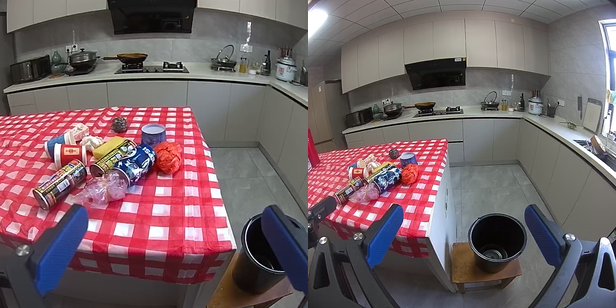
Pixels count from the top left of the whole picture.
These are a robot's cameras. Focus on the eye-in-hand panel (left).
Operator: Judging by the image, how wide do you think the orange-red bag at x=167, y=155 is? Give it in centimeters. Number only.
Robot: 6
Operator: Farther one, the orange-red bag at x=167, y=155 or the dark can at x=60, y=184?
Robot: orange-red bag
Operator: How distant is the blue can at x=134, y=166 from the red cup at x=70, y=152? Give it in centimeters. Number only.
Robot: 17
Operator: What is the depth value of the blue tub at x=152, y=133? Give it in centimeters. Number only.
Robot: 55
